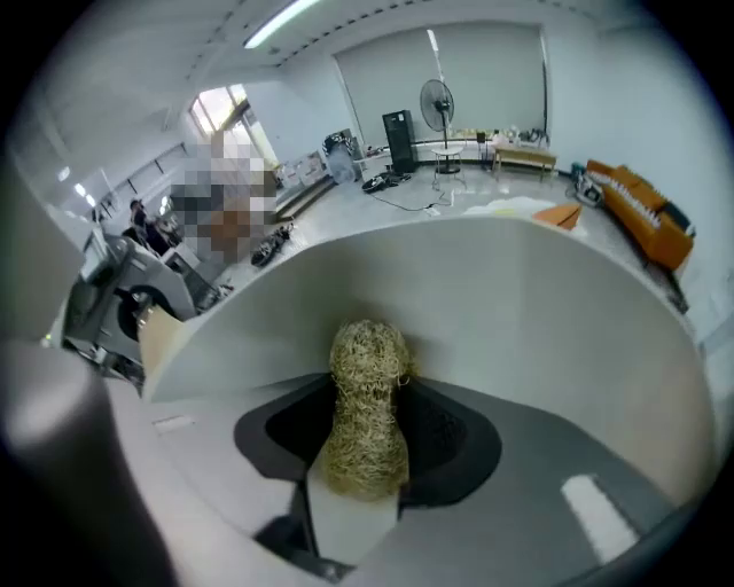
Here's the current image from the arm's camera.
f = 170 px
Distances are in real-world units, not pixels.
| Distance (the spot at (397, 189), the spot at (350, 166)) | 4 ft |
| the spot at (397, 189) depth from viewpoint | 7 ft |
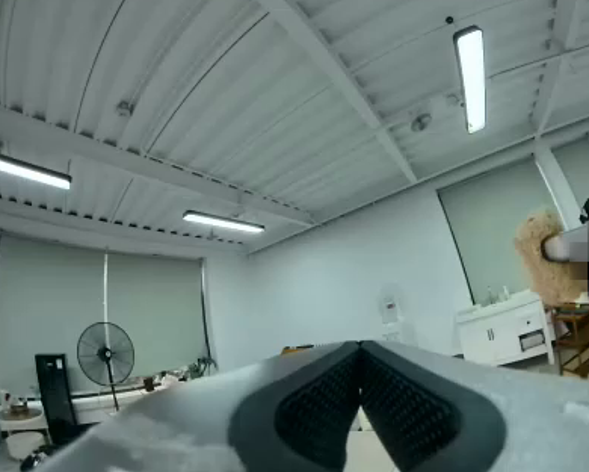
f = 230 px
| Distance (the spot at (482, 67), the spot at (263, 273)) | 15 ft |
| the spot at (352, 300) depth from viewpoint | 11 ft |
